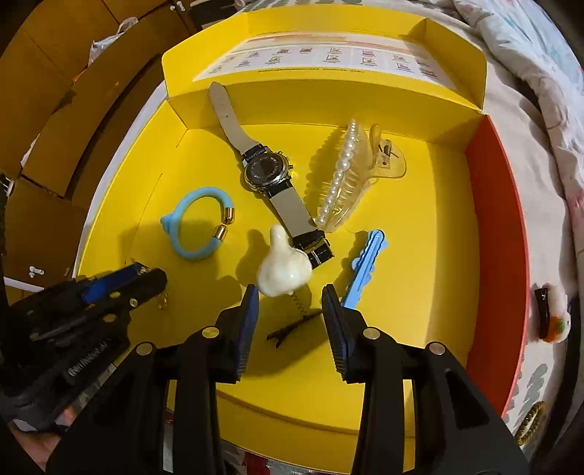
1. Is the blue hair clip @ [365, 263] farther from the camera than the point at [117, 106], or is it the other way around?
point at [117, 106]
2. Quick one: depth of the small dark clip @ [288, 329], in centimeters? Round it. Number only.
13
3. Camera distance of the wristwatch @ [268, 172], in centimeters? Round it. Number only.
17
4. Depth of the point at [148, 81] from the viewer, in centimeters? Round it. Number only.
71
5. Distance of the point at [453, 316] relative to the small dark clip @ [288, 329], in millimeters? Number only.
113
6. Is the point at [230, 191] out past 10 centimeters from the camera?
Yes
